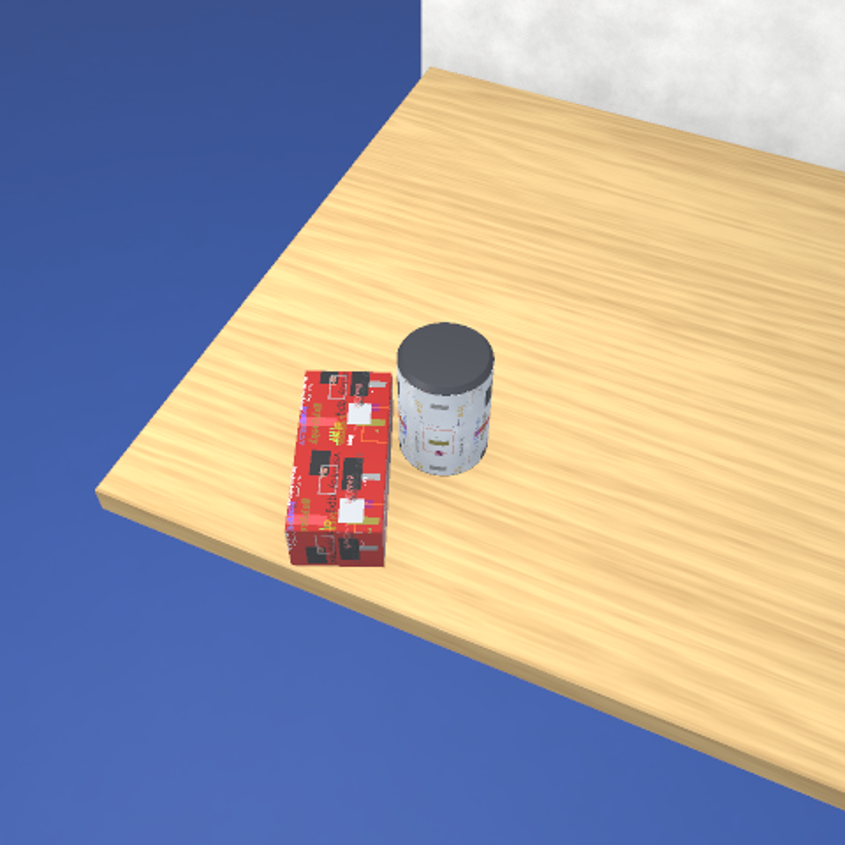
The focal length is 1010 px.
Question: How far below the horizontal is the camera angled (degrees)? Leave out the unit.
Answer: 51

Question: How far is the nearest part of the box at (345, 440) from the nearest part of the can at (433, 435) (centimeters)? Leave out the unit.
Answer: 0.6

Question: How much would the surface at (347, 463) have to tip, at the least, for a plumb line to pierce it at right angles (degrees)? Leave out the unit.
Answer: 0

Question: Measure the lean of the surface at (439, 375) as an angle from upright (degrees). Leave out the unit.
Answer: 90

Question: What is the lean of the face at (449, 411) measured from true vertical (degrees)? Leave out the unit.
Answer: 0

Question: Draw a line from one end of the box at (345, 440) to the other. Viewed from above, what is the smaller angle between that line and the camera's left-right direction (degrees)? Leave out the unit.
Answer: 89

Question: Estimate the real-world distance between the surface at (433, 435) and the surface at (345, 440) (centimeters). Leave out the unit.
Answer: 6.8

